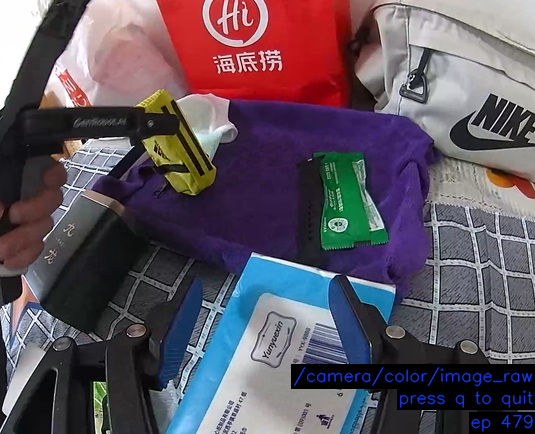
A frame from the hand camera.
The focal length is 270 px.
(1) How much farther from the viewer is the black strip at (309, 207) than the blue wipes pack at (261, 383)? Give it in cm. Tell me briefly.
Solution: 13 cm behind.
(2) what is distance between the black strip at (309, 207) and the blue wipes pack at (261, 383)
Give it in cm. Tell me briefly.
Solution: 16 cm
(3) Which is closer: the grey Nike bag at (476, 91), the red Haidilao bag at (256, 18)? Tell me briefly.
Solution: The closer one is the grey Nike bag.
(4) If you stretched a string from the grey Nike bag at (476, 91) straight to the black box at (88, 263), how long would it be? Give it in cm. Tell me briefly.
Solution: Just about 40 cm.
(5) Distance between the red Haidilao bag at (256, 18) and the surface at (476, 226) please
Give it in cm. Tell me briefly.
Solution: approx 31 cm
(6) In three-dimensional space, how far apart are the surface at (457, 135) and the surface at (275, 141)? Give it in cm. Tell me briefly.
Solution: Roughly 22 cm.
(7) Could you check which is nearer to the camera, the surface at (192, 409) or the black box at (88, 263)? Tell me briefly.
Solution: The surface at (192, 409).
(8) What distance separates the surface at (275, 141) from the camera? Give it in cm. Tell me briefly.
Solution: About 31 cm from the camera.
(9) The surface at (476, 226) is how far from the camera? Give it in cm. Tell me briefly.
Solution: Close to 19 cm.
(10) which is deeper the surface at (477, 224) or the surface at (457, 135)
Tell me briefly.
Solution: That's the surface at (457, 135).
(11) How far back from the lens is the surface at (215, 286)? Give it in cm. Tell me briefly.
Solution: Looks like 21 cm.
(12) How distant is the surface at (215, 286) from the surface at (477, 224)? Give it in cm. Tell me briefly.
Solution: I'd say 25 cm.
